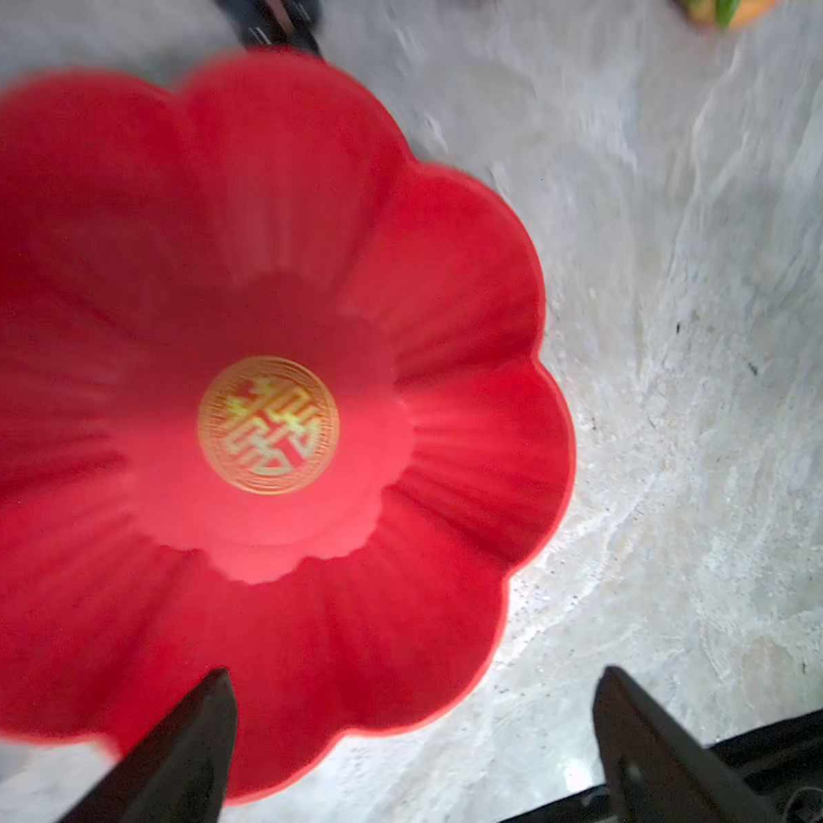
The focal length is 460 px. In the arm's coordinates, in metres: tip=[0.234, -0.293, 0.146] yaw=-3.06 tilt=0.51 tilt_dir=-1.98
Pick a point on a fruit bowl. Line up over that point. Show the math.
Fruit bowl: pixel (197, 418)
Where the gripper would land: (346, 523)
Offset right in the image ≈ -0.066 m
Offset up in the image ≈ 0.049 m
Image right, in the arm's axes = (cos(yaw), sin(yaw)) = (cos(-3.06), sin(-3.06)) = (-0.997, -0.082)
Image up, in the arm's axes = (-sin(yaw), cos(yaw)) = (0.082, -0.997)
Move = offset right × image right + offset up × image up = -0.066 × (-0.997, -0.082) + 0.049 × (0.082, -0.997) = (0.070, -0.043) m
Target = tip + move = (0.234, -0.293) + (0.070, -0.043) = (0.304, -0.336) m
Distance to move = √(0.070² + (-0.043)²) = 0.082 m
Already lined up (within 0.02 m)? 0.082 ≥ 0.02, so no
